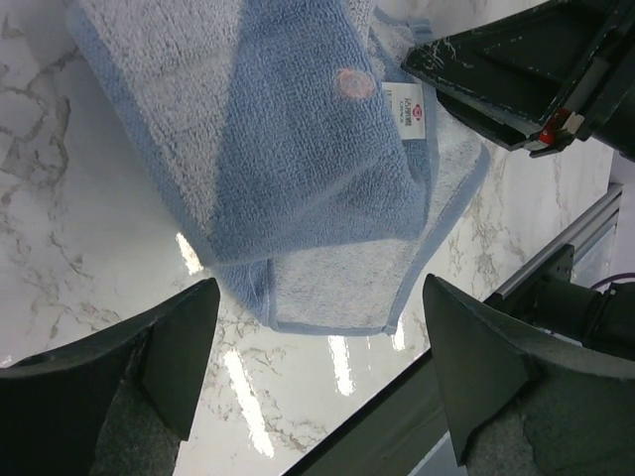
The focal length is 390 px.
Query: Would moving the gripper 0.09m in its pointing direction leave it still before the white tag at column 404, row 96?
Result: yes
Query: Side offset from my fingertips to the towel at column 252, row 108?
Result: Estimate: 0.024m left.
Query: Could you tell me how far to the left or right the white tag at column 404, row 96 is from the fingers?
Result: 0.047m right, more or less.
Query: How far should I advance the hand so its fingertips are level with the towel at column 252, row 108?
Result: Approx. 0.047m.
